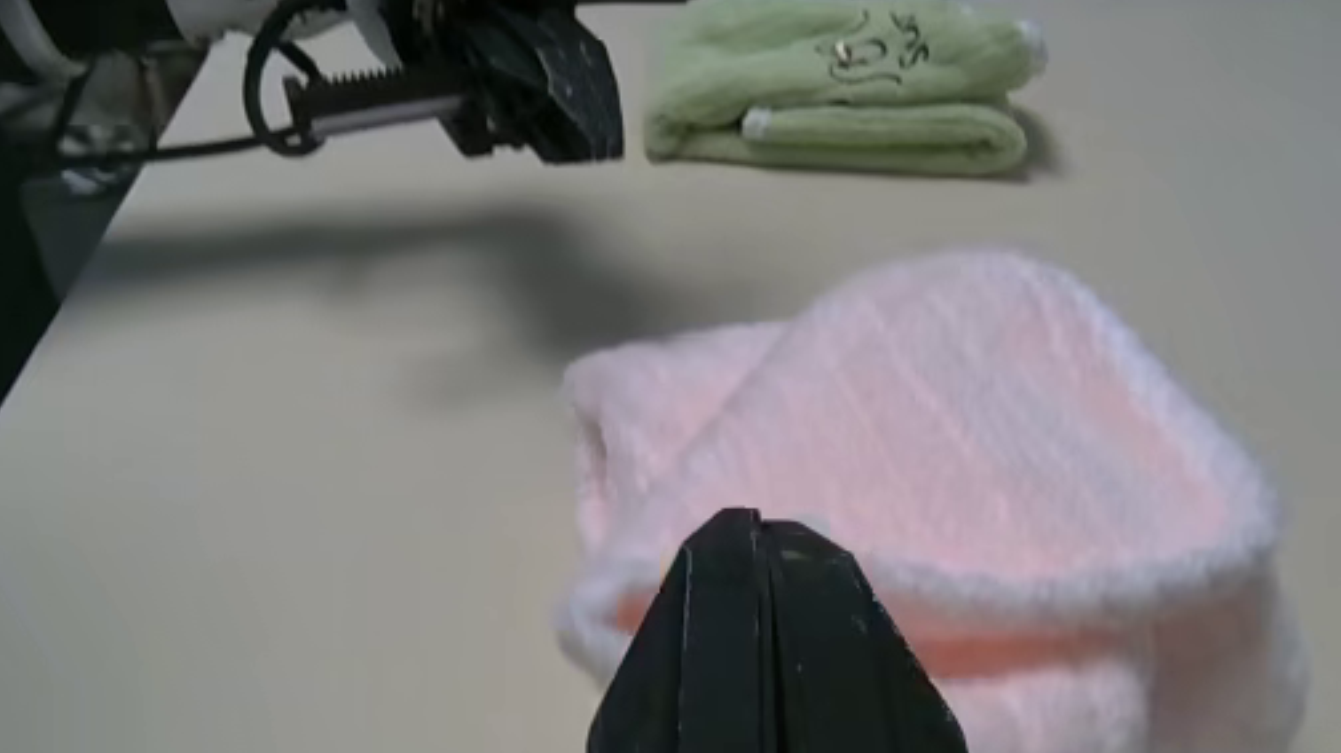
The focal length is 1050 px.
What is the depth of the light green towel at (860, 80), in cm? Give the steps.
True size ≈ 16.4 cm
Endpoints: (658, 67), (1014, 90)
Size in the image = √((1014 - 658)² + (90 - 67)²) = 357 px
Distance from the camera = focal length × true size / size in the image = 1050 × 16.4 / 357 = 48.2 cm
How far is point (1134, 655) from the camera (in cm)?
17.3
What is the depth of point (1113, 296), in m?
0.382
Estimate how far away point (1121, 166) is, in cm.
48.4
